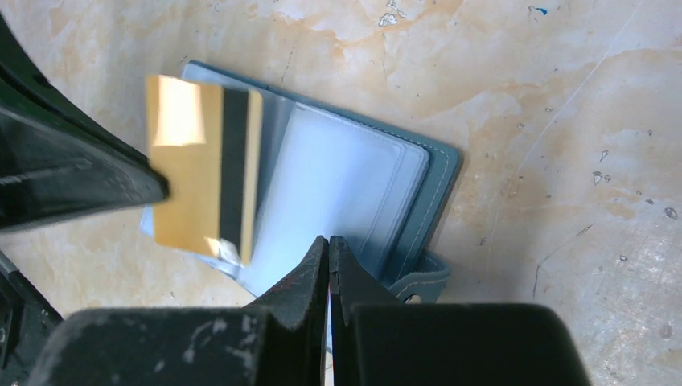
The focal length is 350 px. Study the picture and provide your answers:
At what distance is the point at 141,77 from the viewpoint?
0.24m

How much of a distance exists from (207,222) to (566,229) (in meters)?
0.15

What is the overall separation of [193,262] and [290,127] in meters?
0.11

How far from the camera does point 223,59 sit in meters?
0.20

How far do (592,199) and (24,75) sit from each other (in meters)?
0.24

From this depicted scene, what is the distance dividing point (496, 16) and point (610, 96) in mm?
49

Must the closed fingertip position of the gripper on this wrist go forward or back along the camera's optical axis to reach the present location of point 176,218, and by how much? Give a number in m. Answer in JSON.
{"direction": "forward", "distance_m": 0.027}

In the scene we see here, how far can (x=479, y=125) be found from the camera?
0.428ft

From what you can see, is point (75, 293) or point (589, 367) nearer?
point (589, 367)

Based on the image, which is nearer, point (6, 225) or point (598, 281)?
point (598, 281)

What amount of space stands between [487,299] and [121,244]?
247 millimetres

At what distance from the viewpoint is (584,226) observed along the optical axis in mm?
114

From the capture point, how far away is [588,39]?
114 mm

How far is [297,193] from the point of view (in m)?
0.16

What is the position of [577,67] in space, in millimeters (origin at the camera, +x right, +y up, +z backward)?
(79, 43, -115)

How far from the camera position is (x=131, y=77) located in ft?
0.81

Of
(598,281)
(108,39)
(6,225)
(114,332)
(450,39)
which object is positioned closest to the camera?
(114,332)

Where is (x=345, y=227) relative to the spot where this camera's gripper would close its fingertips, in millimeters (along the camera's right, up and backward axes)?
(6, 6, -2)

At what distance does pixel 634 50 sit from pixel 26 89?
0.24m

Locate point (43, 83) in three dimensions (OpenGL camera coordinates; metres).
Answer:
(-0.145, 0.055, -0.167)

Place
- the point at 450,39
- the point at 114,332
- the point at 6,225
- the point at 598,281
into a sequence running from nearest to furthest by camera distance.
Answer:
the point at 114,332 < the point at 598,281 < the point at 450,39 < the point at 6,225

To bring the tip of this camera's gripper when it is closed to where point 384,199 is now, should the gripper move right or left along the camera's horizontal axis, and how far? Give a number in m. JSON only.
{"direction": "right", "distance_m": 0.021}

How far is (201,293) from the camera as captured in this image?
0.676ft

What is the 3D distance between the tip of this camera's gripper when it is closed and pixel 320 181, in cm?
2.8

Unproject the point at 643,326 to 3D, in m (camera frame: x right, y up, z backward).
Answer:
(0.093, -0.040, -0.106)

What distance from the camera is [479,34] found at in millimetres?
131

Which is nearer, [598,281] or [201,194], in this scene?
[598,281]
